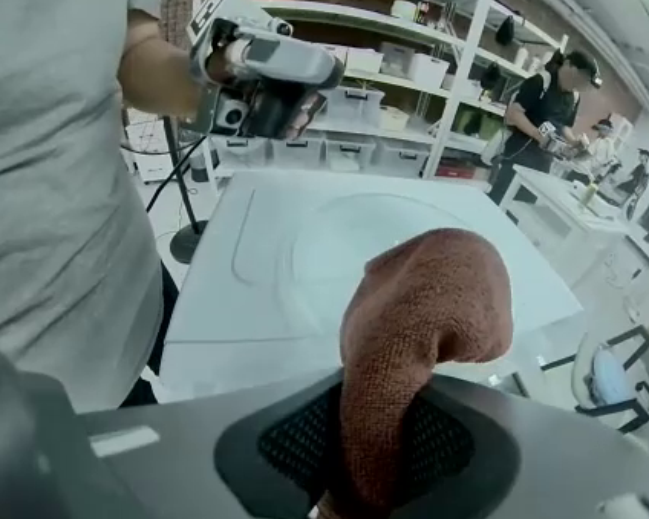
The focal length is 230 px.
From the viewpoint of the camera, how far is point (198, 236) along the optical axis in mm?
1529

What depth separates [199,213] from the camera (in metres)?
1.836

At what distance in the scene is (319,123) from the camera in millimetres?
1704

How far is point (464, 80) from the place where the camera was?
1388mm

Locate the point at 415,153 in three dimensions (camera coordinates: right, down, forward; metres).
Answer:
(0.811, -0.991, 1.889)

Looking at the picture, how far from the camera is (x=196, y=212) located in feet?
6.064

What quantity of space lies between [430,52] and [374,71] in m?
0.958

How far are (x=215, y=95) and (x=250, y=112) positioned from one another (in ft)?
0.134

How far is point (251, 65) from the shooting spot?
163mm

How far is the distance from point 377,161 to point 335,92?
0.716 metres

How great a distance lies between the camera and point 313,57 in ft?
0.464

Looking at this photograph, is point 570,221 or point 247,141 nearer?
point 570,221

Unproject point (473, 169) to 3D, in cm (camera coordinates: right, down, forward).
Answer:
(169.5, -107.3, 218.8)

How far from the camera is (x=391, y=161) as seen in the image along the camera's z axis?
1.962 metres

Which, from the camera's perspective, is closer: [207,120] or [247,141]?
[207,120]

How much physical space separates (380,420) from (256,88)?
28.8 centimetres
